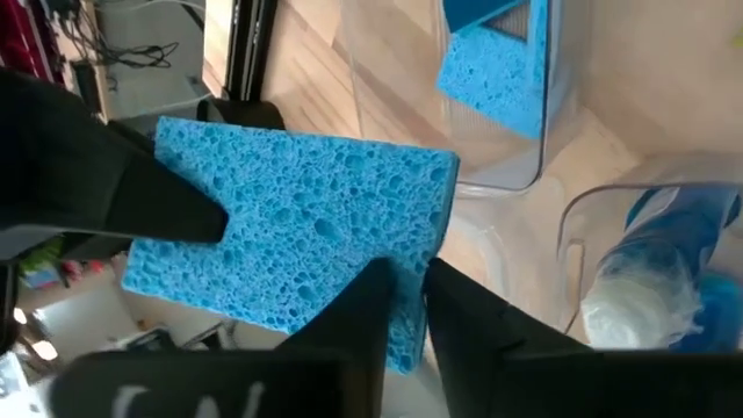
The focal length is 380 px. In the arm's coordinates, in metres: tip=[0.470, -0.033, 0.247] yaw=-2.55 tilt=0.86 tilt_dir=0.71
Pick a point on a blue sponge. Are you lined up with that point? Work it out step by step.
Blue sponge: at (337, 202)
Where the gripper would land if lowered straight down: (409, 278)
Offset right in the picture ≈ -0.025 m
Offset up in the picture ≈ 0.018 m
Picture right, in the arm's axes = (cos(yaw), sin(yaw)) = (cos(-2.55), sin(-2.55)) = (-0.830, -0.558)
Picture up, in the arm's axes = (-sin(yaw), cos(yaw)) = (0.558, -0.830)
Move = offset right × picture right + offset up × picture up = -0.025 × (-0.830, -0.558) + 0.018 × (0.558, -0.830) = (0.031, -0.001) m
Target = tip + move = (0.470, -0.033) + (0.031, -0.001) = (0.501, -0.034) m
Length of the move = √(0.031² + (-0.001)²) = 0.031 m
Lined up (within 0.02 m)? 0.031 ≥ 0.02, so no
